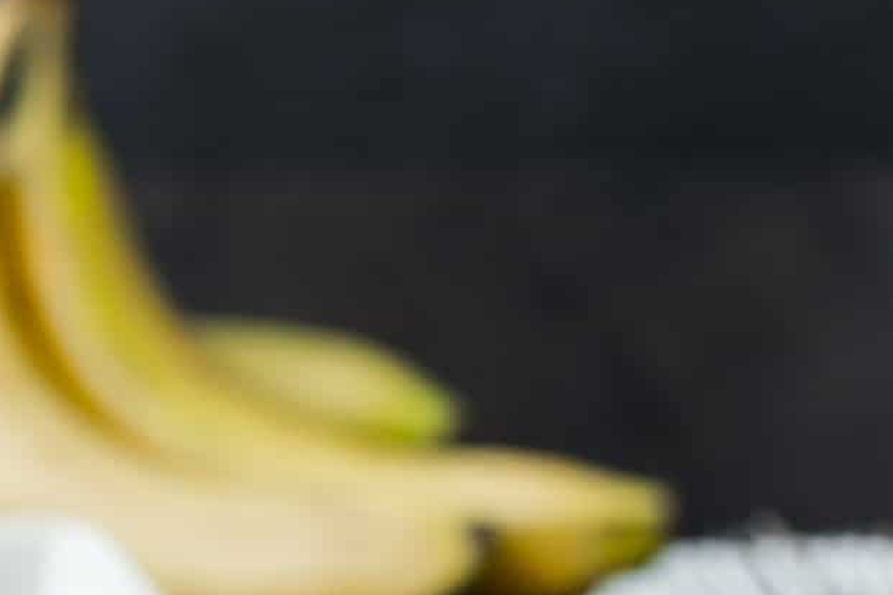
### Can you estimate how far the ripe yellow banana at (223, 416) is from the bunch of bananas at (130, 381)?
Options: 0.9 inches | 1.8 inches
0.9 inches

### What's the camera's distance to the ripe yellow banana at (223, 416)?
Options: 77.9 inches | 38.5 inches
38.5 inches

